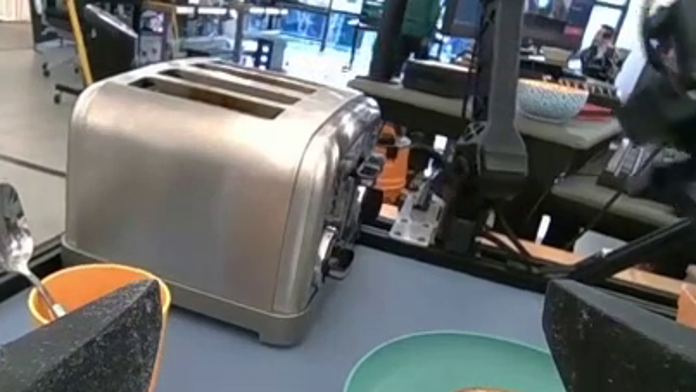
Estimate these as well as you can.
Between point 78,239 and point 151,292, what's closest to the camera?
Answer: Point 151,292
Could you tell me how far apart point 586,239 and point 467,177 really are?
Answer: About 0.355 m
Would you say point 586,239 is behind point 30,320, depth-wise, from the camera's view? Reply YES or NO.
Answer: YES
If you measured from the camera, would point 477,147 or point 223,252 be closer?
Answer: Point 223,252
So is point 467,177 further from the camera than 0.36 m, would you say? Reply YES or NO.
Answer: YES
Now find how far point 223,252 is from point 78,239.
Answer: About 0.149 m
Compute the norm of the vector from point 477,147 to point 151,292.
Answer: About 0.605 m
